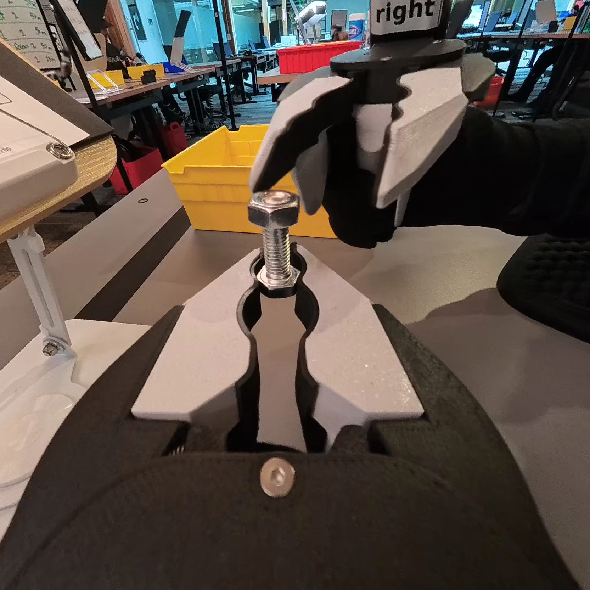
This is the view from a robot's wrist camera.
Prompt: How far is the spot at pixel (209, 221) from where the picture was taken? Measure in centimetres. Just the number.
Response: 41.1

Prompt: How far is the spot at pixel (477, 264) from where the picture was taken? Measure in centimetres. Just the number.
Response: 33.9

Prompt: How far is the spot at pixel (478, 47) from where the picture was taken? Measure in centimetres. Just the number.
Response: 406.3

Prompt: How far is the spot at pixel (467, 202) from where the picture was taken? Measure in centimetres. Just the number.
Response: 23.1

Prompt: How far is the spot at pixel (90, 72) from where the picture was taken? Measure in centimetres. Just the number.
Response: 188.0

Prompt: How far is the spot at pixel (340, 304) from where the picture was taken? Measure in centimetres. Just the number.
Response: 9.6

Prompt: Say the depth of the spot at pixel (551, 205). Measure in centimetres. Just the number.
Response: 23.5

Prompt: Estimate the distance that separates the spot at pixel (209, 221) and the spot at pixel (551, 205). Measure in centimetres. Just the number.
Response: 37.6

